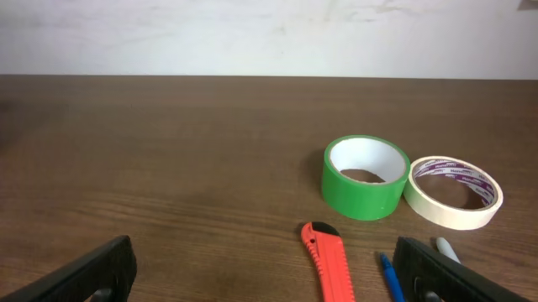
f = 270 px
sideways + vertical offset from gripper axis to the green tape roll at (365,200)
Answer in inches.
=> right by 3.9 in, down by 3.5 in
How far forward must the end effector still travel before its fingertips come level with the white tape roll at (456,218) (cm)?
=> 14.6 cm
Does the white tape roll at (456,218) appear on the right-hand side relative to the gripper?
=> yes
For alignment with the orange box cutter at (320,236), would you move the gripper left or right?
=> right
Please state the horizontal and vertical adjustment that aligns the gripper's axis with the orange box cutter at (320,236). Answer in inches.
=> right by 2.0 in, down by 4.4 in
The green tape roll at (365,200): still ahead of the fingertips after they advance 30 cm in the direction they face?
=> no
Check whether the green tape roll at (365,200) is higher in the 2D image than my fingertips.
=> yes
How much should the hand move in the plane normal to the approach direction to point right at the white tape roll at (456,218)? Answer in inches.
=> right by 7.4 in, down by 4.0 in
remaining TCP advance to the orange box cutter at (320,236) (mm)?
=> 132 mm
